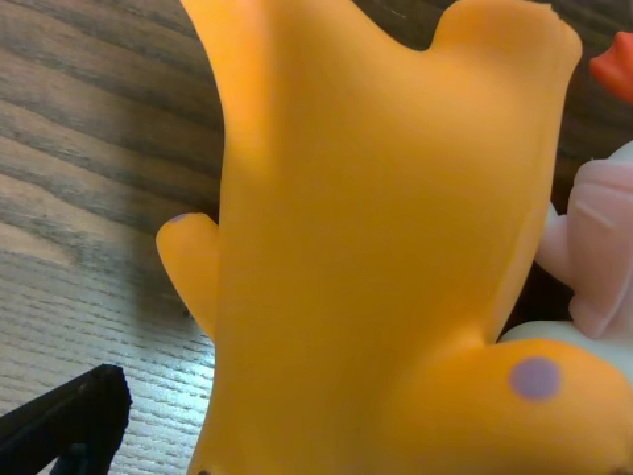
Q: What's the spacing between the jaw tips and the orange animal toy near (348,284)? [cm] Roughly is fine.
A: Roughly 3 centimeters.
